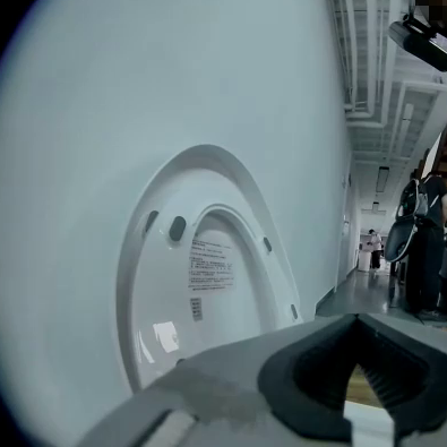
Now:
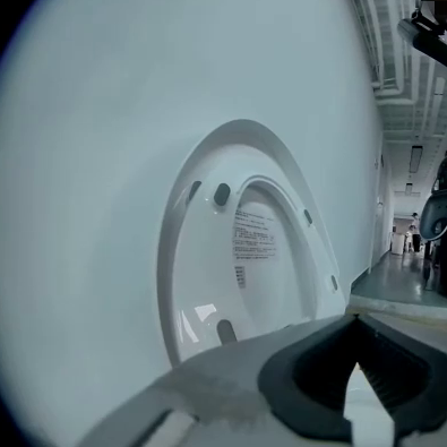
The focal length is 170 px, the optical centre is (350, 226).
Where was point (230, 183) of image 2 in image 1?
[186, 216]
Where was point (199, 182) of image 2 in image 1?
[156, 212]
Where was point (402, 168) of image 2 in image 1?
[369, 187]
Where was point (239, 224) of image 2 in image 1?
[195, 254]
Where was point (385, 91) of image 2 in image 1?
[356, 113]
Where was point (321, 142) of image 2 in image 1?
[288, 163]
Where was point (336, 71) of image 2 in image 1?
[309, 93]
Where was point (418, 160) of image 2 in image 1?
[384, 180]
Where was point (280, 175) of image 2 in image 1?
[240, 201]
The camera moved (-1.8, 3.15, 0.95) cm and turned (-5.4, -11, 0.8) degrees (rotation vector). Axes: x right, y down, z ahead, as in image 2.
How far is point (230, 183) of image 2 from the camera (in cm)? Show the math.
Same point in image 1: (186, 216)
Lens distortion: too large to triangulate
Estimated depth ≈ 21.5 cm
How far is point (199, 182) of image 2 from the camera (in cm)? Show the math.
Same point in image 1: (156, 212)
Lens distortion: too large to triangulate
Estimated depth ≈ 19.5 cm
